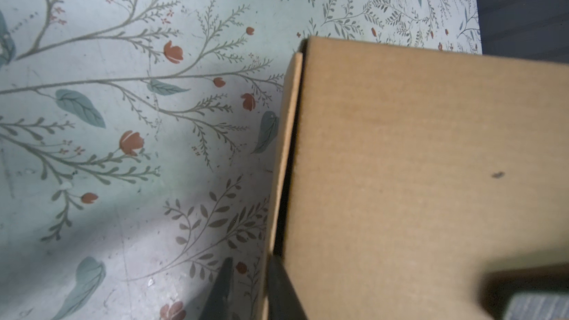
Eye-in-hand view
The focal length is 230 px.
How far to the side of the end effector does the brown corrugated cardboard box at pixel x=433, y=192 lie, in m?
Answer:
right 0.071 m
would 0.02 m of forward travel leave the gripper short of the brown corrugated cardboard box
True or false?
Answer:
false
Along the gripper frame's vertical axis, how far is the brown corrugated cardboard box from where the gripper points, in m?
Answer:
up 0.030 m
